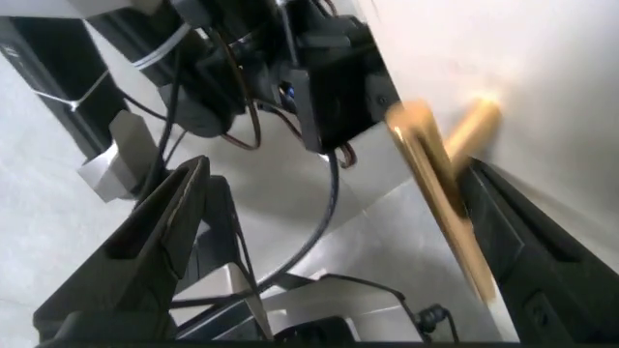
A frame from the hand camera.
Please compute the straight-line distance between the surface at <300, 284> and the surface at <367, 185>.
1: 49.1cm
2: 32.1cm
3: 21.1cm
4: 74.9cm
2
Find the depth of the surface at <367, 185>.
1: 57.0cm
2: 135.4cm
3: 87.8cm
3
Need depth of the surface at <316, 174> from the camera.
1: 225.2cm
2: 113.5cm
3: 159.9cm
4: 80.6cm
4
